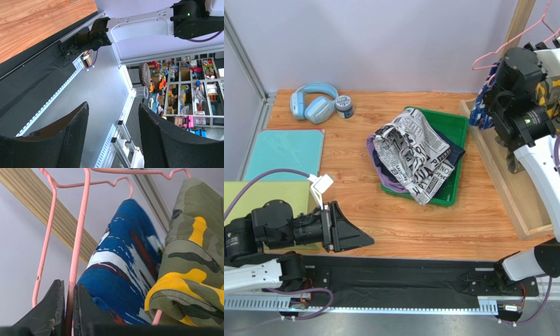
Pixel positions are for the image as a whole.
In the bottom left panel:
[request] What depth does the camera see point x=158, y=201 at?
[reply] Estimated at 66.3cm.
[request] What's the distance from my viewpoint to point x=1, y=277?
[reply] Roughly 50.0cm.
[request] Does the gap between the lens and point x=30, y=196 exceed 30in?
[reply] no
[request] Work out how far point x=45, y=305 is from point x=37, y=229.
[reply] Roughly 45.0cm in a straight line.
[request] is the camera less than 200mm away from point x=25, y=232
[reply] no
